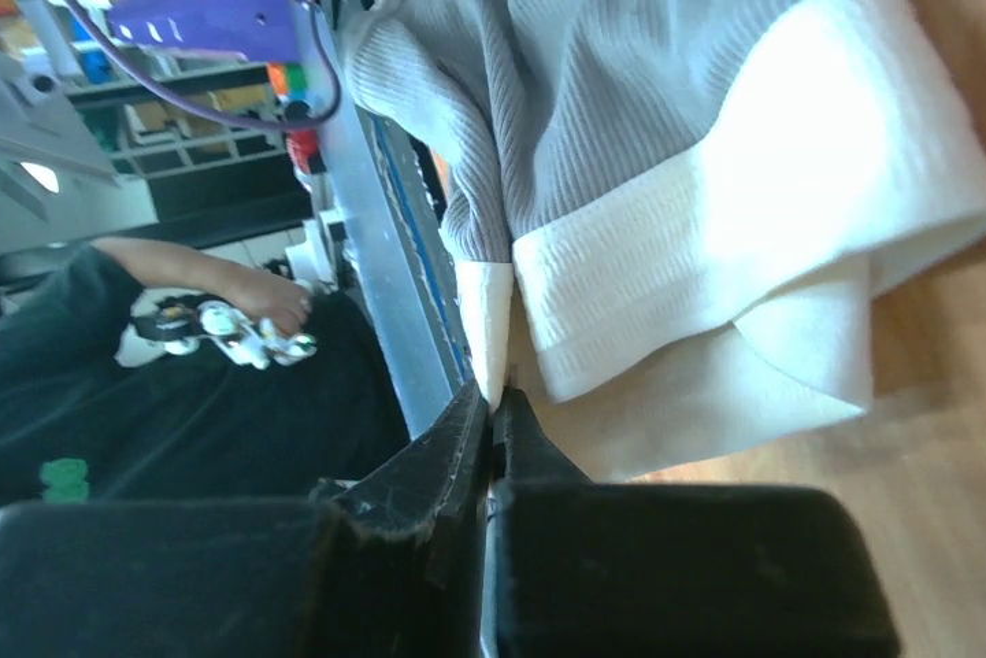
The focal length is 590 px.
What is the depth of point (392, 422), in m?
0.998
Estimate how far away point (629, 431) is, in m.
0.138
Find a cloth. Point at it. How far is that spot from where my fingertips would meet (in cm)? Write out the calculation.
Where the fingertips would meet: at (494, 397), depth ~ 14.9 cm
Cloth: at (715, 158), depth ~ 10.3 cm
Ahead = object depth - fingertip depth = 10.3 - 14.9 = -4.6 cm
Right of the fingertips ~ 4.0 cm
Down from the fingertips ~ -4.7 cm
Total distance = sqrt(ahead**2 + right**2 + down**2) = sqrt((-4.6)**2 + 4.0**2 + (-4.7)**2) = 7.7 cm
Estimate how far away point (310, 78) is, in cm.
75.3
